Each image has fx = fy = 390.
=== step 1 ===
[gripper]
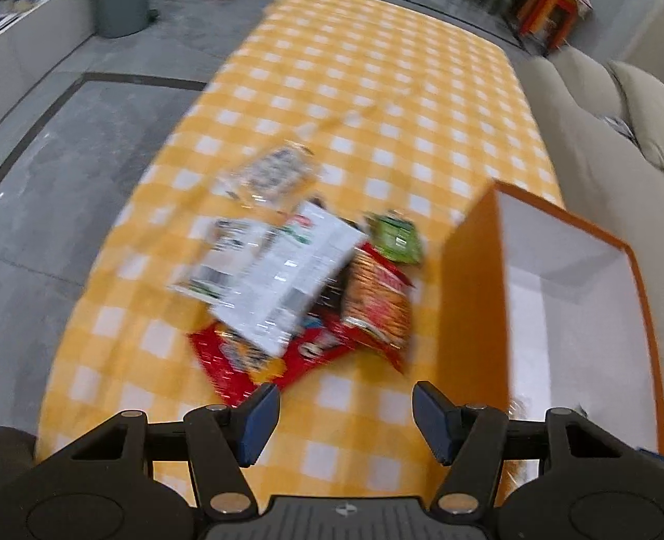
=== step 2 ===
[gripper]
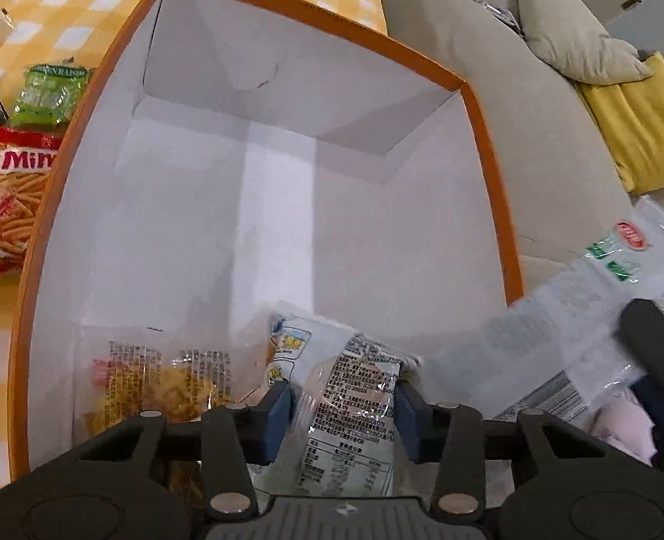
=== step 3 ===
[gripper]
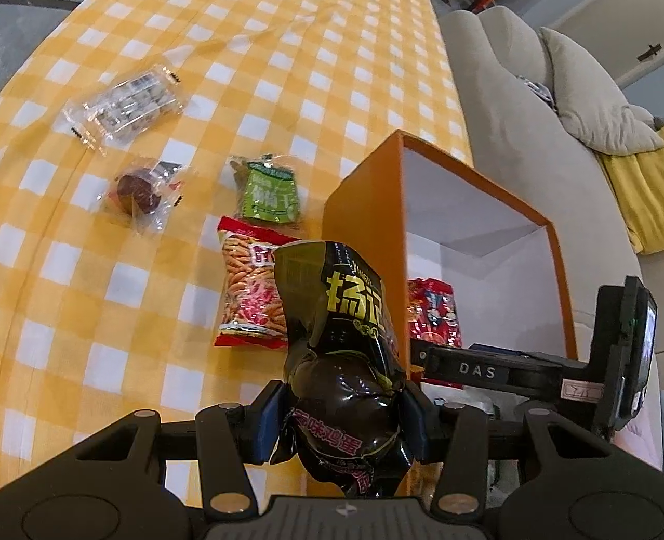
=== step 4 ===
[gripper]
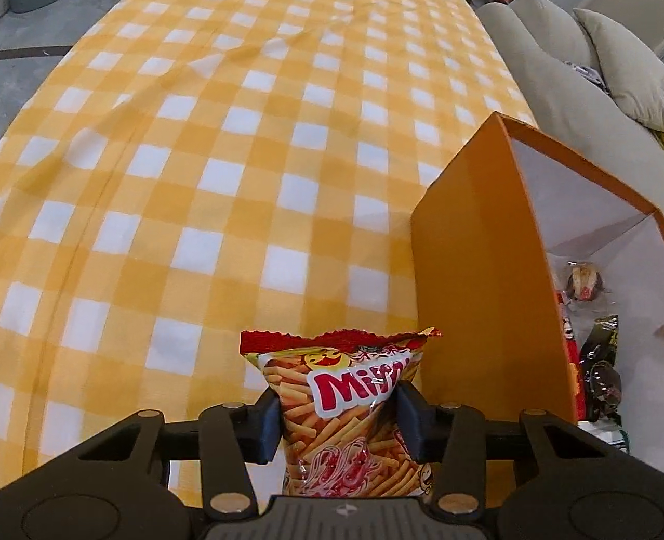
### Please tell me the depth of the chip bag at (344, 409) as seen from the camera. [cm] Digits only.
11.9

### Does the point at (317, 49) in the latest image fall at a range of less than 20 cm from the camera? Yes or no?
no

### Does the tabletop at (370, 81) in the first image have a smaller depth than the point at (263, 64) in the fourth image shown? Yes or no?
no

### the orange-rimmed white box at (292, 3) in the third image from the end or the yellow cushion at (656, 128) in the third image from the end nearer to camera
orange-rimmed white box

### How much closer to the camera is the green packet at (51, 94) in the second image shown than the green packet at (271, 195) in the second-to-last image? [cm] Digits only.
12.6

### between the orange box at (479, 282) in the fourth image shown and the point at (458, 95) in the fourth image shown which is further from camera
point at (458, 95) in the fourth image shown

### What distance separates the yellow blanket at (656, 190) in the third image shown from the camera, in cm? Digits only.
82.7

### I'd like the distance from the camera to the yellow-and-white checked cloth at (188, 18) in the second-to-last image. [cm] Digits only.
36.6

